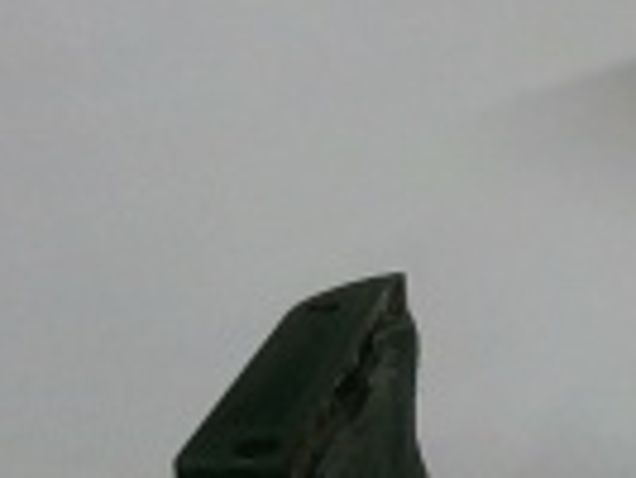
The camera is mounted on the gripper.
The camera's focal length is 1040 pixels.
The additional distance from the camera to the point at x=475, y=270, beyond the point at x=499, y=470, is 0.034 meters.
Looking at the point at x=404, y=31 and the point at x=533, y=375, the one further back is the point at x=404, y=31.
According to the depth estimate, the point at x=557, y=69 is 0.264 meters from the camera.
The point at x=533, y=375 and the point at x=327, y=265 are 0.051 meters apart.
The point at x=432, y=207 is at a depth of 0.234 meters.
